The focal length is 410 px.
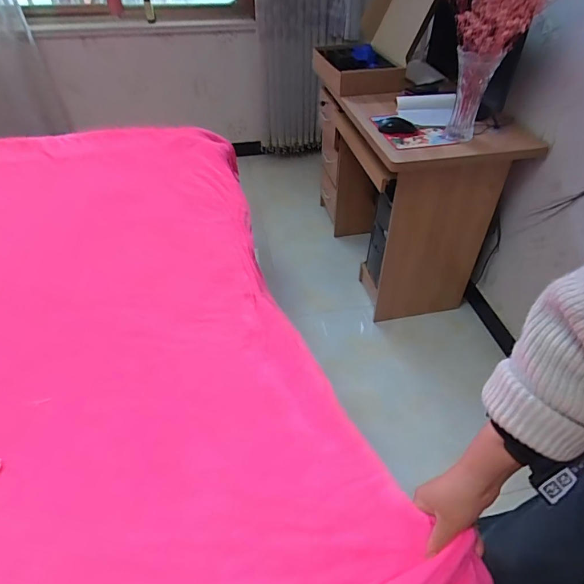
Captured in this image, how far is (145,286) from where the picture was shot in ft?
3.369

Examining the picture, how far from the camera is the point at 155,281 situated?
3.406 feet

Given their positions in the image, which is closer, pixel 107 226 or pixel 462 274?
pixel 107 226

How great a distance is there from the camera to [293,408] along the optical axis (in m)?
0.686

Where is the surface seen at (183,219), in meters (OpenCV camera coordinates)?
(-0.325, -0.221, 1.237)

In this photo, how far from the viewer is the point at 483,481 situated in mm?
470

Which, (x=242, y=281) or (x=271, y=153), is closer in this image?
(x=242, y=281)

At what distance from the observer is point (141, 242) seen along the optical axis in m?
1.140

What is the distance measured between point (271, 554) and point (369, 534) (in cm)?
12.2

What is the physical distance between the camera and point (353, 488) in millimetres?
538

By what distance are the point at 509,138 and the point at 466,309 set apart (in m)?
0.785

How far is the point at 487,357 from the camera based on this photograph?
160.5cm

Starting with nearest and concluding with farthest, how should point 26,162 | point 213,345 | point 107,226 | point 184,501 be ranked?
point 184,501, point 213,345, point 107,226, point 26,162

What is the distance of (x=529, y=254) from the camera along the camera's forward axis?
134.5cm

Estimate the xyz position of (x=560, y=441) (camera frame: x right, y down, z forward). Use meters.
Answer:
(0.271, 0.150, 0.410)

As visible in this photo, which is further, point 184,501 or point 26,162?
point 26,162

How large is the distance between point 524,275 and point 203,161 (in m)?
1.225

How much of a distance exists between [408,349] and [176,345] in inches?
43.68

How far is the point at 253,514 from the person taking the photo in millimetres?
546

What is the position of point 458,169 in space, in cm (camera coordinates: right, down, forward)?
(50.0, -36.7, 119.0)

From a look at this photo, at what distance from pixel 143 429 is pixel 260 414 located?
205 mm

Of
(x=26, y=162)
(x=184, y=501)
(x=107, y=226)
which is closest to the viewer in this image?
(x=184, y=501)

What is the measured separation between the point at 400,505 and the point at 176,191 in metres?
1.131
